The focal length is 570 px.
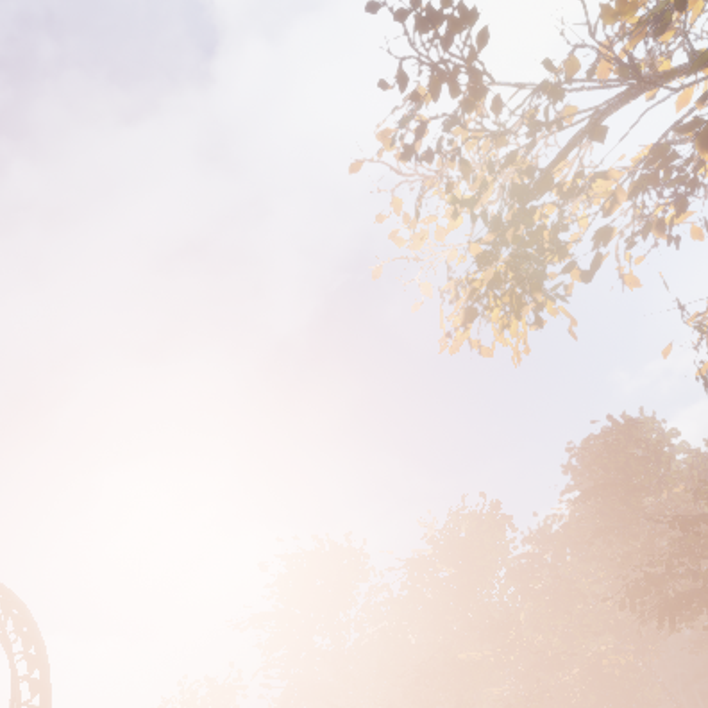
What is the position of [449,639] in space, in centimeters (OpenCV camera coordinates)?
(1020, 2981, 5927)

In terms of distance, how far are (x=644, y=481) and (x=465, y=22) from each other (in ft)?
157

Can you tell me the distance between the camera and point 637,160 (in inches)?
1081

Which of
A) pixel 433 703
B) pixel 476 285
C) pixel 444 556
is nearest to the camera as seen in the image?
pixel 476 285

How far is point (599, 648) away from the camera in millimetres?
63474

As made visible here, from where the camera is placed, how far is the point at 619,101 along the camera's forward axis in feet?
67.2

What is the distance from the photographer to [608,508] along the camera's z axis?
171 feet

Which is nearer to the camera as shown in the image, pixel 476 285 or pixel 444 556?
pixel 476 285

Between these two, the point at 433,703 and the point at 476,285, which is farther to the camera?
the point at 433,703

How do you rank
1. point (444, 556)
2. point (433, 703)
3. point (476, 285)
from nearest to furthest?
point (476, 285) → point (433, 703) → point (444, 556)

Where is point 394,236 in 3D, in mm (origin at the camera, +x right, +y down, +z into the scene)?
(1696, -4692, 22939)

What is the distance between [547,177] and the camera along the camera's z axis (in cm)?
2091

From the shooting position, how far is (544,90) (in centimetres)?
1792

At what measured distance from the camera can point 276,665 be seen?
70.0 m

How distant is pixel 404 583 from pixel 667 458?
1289 inches

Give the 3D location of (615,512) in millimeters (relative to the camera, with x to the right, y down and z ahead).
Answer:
(26860, 16122, 57245)

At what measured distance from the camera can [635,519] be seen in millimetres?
52631

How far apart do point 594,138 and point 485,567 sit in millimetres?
58232

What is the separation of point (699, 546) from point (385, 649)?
34.6 m

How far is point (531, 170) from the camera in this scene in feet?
65.9

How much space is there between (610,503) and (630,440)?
6284mm

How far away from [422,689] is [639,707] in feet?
131
